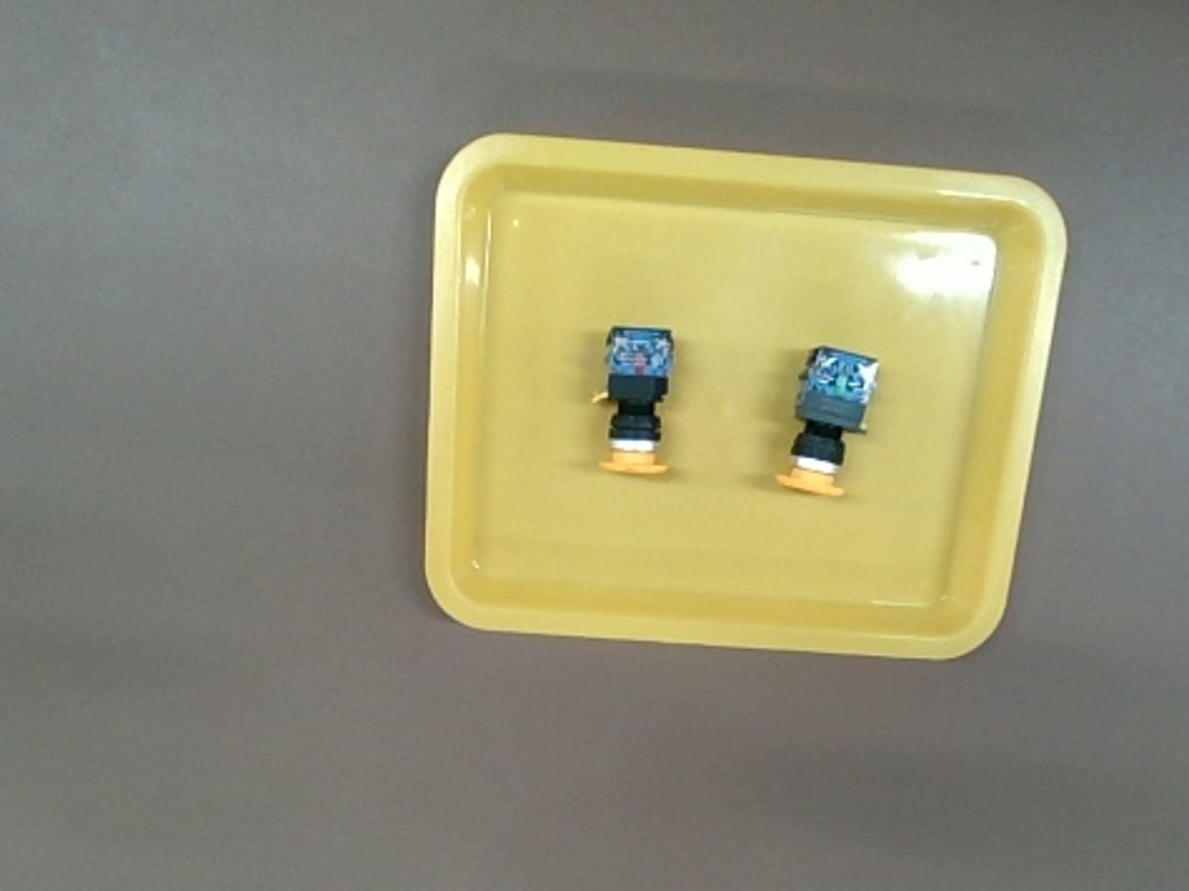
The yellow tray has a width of 330 mm.
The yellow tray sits 535 mm from the camera.
